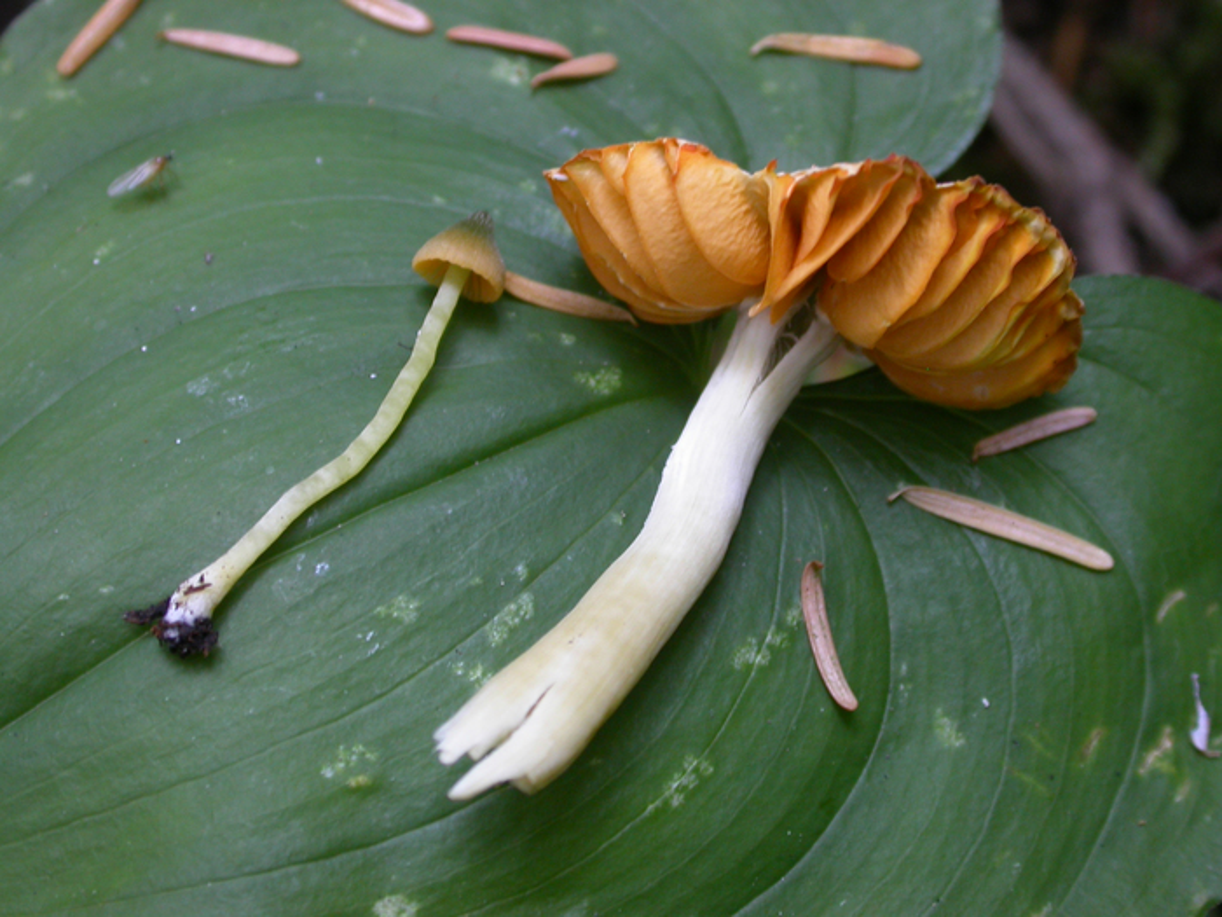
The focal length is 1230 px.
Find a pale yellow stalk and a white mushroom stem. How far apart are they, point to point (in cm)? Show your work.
Pale yellow stalk: pixel (306, 489), depth: about 9.2 cm
White mushroom stem: pixel (638, 579), depth: about 9.2 cm
Offset across the image: about 2.6 cm
Depth offset = 9.2 - 9.2 = 0.0 cm
Distance = sqrt(offset across the image^2 + depth offset^2) = sqrt(2.6^2 + 0.0^2) = 2.6 cm
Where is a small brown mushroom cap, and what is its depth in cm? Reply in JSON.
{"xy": [465, 254], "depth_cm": 9.8}
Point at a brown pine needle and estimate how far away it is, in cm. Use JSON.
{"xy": [1006, 526], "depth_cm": 10.8}
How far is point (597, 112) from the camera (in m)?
0.120
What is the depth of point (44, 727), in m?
0.089
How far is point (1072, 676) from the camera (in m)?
0.104
